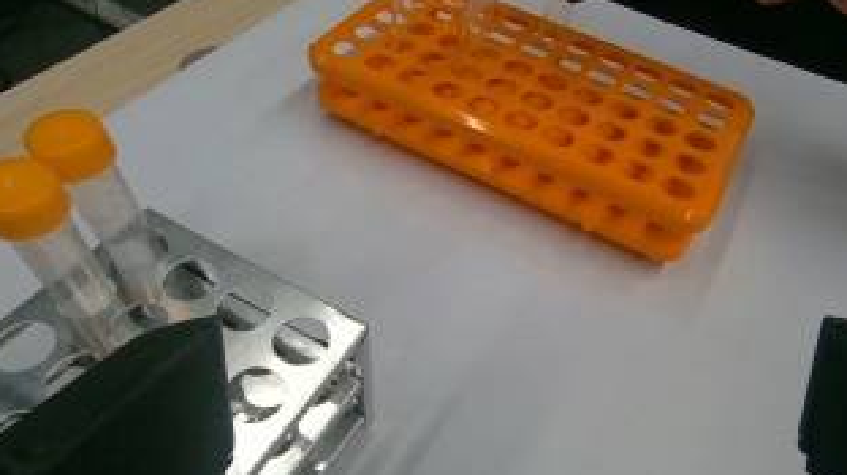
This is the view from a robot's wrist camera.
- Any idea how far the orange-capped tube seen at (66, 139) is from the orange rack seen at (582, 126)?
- 24.0 cm.
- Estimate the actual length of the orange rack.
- 24.0 cm.
